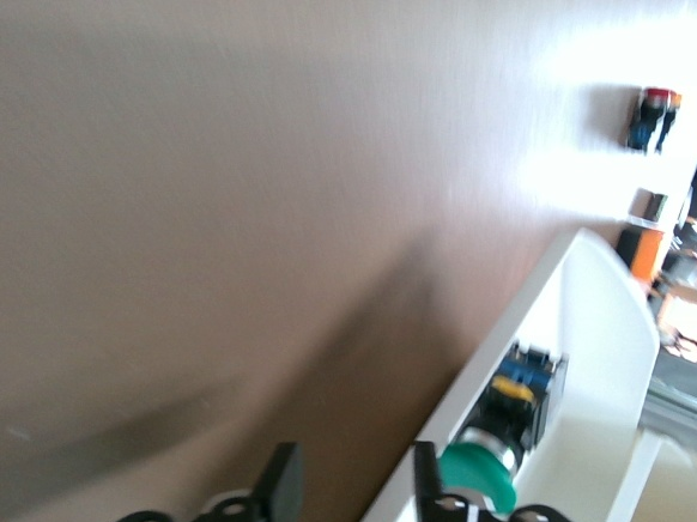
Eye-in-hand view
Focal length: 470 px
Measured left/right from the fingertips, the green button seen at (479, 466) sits 46mm right.
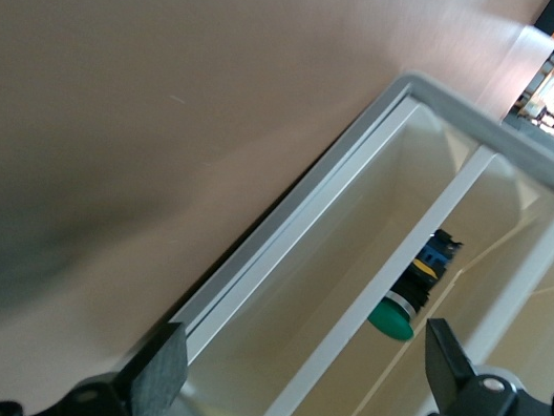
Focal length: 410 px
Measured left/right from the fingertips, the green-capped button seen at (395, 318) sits 51mm right.
